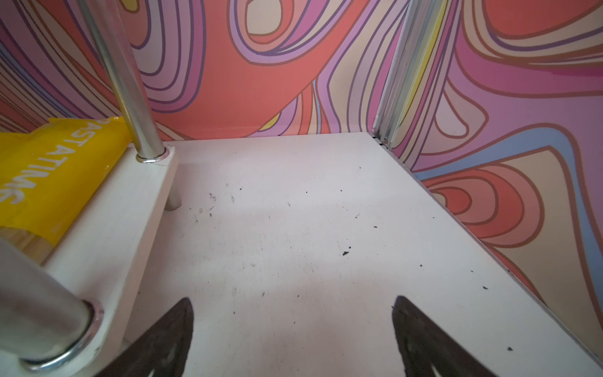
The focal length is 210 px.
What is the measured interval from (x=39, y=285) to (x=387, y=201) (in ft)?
1.018

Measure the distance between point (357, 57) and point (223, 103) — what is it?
0.265 m

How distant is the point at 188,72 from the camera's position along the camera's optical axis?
0.361 m

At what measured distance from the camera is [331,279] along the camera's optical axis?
202mm

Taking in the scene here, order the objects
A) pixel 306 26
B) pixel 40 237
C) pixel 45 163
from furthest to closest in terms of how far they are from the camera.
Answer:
pixel 306 26 > pixel 45 163 > pixel 40 237

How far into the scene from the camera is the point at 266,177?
12.41 inches

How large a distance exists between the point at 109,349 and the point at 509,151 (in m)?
0.412

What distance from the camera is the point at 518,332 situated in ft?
0.576

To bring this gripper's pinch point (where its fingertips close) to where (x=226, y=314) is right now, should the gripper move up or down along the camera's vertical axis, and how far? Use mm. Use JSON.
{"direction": "down", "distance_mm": 48}

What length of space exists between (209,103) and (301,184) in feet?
0.765

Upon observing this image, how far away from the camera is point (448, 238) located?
9.61 inches

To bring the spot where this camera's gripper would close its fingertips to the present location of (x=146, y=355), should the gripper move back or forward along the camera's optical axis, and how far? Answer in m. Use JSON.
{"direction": "back", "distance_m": 0.030}

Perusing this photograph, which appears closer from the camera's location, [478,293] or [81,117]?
[478,293]

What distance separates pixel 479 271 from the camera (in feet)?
0.706

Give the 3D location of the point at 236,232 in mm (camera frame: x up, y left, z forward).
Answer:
(-47, 59, 238)

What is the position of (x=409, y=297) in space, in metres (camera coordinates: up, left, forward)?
(-0.094, -0.110, 0.192)

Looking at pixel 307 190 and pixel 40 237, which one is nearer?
pixel 40 237

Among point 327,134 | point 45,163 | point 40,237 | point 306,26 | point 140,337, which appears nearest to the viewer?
point 140,337

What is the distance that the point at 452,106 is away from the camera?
1.086 feet

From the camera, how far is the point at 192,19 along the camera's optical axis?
0.324 metres

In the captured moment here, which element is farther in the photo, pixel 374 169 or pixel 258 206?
pixel 374 169

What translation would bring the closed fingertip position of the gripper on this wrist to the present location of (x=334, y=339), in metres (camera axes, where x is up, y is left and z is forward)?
(-0.061, -0.037, 0.071)

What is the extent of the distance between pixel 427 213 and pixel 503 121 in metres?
0.141

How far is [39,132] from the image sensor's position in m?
0.196

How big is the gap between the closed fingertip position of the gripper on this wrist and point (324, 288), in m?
0.112

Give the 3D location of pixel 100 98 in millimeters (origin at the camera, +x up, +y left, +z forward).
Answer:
(143, 321, 360)

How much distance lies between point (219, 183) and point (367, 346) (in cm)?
24.3
